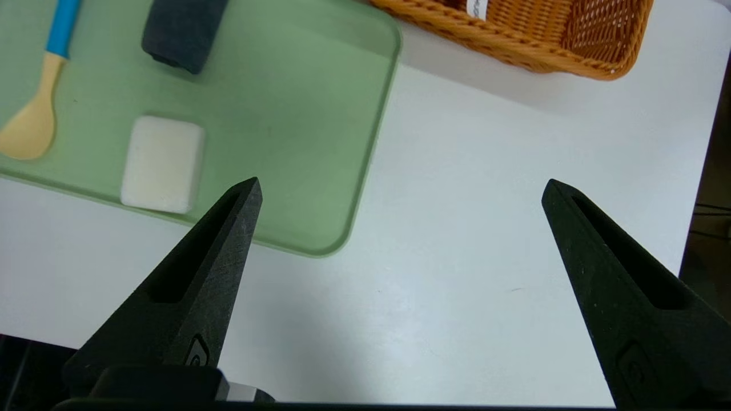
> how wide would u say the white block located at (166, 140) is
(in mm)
64 mm
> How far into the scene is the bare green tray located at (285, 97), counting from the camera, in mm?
388 mm
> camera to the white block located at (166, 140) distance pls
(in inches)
13.5 in
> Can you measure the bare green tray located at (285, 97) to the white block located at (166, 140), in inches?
4.8 in
